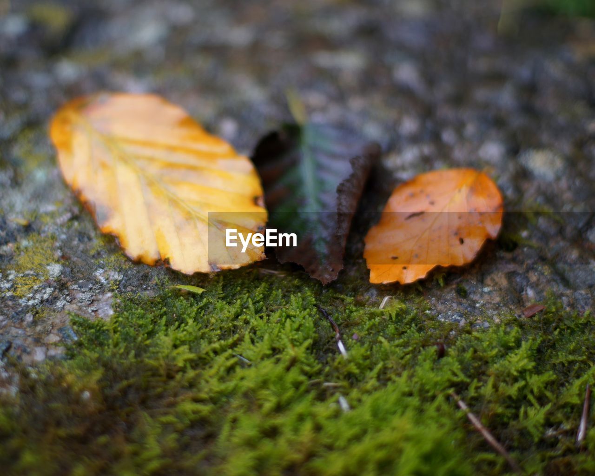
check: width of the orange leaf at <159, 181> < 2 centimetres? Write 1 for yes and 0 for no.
0
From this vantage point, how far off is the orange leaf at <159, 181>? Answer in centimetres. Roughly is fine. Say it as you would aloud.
nineteen centimetres
